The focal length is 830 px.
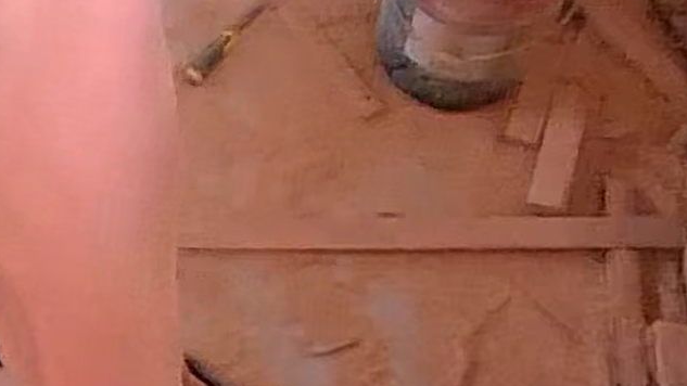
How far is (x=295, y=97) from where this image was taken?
155.3 cm

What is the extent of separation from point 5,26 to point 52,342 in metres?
0.110

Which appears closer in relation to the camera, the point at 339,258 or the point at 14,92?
the point at 14,92

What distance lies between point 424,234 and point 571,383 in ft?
1.105

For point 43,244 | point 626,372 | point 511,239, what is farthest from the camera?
point 511,239

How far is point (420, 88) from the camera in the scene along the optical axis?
1.496 m

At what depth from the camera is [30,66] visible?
28.0 centimetres

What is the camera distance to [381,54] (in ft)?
4.919

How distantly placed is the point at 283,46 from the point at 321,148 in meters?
0.238

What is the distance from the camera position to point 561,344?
54.42 inches

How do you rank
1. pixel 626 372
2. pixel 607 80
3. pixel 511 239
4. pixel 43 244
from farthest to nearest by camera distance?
pixel 607 80, pixel 511 239, pixel 626 372, pixel 43 244

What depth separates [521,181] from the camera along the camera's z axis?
1.533 m

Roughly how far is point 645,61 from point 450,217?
22.64 inches

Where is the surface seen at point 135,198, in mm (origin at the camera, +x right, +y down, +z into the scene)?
(-75, 2, 295)

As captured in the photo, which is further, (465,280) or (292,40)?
(292,40)

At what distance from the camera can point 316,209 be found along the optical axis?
1.489 metres

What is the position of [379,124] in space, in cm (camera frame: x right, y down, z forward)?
(6.4, -12.7, 150.8)

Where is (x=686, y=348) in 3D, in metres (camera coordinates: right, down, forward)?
(0.533, 0.239, 1.353)

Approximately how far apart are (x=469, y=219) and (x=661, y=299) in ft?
1.110

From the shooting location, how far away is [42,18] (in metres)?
0.282

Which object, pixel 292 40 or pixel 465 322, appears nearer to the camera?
pixel 465 322

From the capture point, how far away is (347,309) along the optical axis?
4.497 ft

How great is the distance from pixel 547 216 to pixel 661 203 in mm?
197
